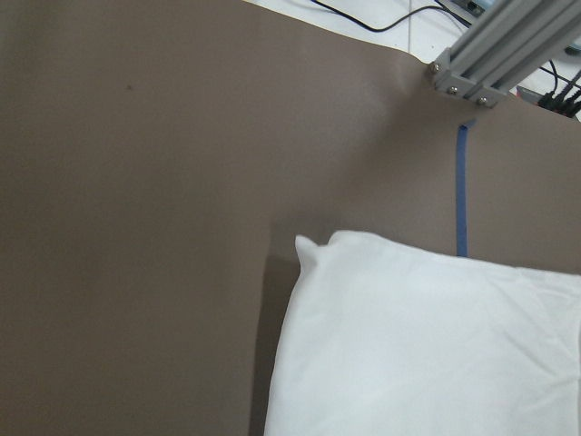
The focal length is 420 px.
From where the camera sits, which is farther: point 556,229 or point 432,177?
point 556,229

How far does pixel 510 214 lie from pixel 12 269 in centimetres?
37.5

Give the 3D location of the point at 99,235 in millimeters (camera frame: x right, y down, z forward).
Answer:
(-117, 9, 258)

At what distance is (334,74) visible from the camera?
0.359 meters

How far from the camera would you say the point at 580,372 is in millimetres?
334

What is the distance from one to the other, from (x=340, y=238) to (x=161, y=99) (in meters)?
0.161

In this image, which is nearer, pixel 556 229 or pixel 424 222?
pixel 424 222

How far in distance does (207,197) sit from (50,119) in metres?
0.111

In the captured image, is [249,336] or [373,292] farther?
[373,292]

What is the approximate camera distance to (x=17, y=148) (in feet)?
0.853

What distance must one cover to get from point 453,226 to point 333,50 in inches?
7.17

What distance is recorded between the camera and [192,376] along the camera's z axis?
0.249m

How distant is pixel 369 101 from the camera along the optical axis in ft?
1.184

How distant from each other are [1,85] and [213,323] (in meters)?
0.205

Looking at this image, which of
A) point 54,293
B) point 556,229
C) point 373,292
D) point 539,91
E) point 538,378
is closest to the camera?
point 54,293

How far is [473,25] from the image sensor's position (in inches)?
13.70

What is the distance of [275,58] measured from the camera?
1.135 feet

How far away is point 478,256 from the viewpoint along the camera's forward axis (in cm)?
34.4

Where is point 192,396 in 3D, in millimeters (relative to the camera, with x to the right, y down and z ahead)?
(-58, 102, 246)

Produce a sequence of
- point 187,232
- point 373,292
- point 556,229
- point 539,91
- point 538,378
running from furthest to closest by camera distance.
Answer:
point 539,91, point 556,229, point 538,378, point 373,292, point 187,232

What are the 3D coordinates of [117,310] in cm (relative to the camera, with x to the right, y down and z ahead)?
(-10.2, 5.3, 24.8)

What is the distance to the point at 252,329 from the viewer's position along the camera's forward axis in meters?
0.269

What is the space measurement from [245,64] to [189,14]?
0.060 meters
